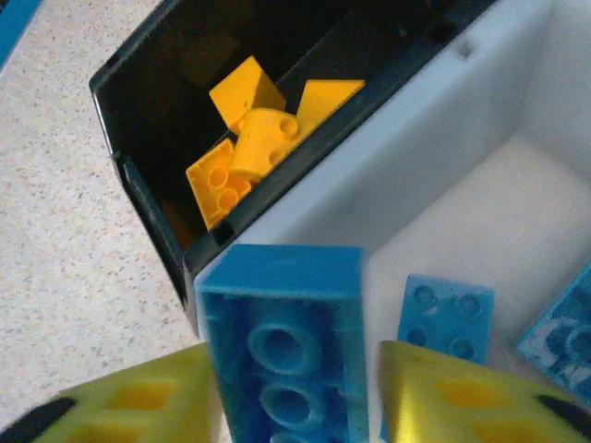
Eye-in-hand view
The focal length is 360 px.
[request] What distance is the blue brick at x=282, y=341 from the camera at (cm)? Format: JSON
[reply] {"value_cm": 7.9}
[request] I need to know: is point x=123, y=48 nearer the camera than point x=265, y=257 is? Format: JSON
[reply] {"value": false}
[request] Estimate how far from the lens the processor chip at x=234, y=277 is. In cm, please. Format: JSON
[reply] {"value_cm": null}
